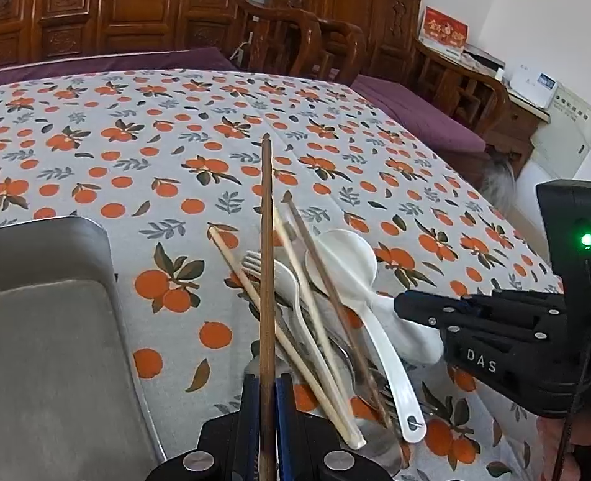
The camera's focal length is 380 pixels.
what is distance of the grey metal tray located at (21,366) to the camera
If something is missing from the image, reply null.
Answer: 17.1 centimeters.
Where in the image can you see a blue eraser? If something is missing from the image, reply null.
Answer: null
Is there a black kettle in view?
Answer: No.
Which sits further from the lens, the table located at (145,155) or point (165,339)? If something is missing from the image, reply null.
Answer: The table located at (145,155).
